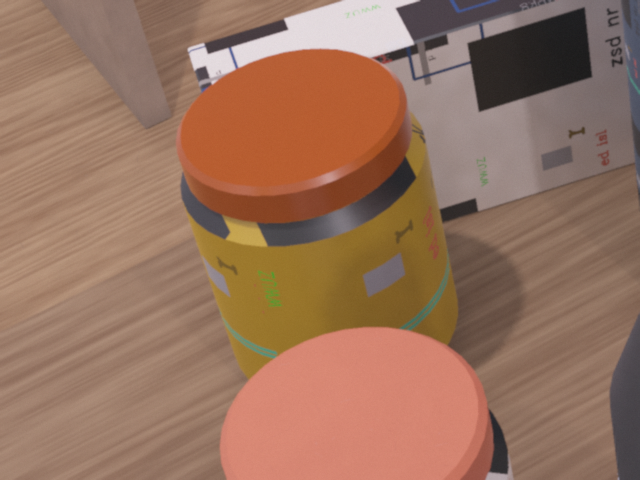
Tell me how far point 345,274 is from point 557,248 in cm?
11.6

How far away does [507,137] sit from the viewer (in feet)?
1.890

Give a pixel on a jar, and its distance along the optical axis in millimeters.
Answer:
(314,204), 473 millimeters

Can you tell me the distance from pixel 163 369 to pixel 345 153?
0.134m

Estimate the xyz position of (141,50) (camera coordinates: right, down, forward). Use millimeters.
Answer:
(-215, -228, 1858)

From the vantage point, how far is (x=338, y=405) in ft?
1.254

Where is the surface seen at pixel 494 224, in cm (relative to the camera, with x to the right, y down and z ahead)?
(6.6, -0.6, 58.9)

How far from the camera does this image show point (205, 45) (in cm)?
56.6

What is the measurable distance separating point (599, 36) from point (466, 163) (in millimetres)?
68

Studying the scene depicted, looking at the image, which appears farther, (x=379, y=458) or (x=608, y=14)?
(x=608, y=14)

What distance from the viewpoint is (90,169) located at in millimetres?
1886

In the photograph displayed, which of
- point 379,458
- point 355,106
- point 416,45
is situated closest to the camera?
point 379,458

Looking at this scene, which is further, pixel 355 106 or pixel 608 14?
pixel 608 14

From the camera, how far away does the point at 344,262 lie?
0.485 metres

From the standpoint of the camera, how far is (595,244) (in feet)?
1.867

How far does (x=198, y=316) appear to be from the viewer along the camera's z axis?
583 mm

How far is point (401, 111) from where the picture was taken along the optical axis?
48.7 centimetres

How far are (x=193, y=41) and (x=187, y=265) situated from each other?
4.853ft
